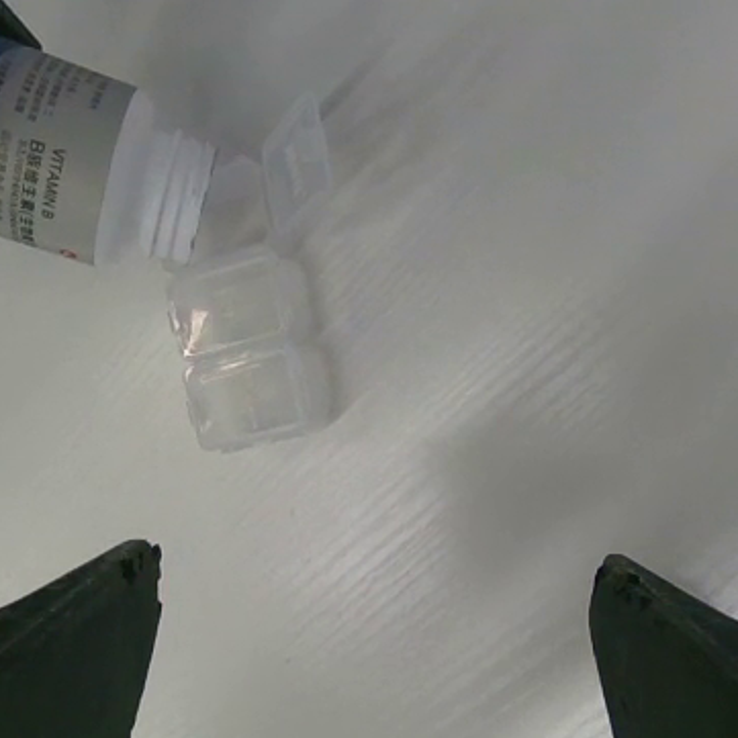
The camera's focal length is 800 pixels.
Measured from the camera, the small bottle @ <39, 150> is 196mm away.
The side offset from the fingertips to the small bottle @ <39, 150> works out to 83mm to the left.
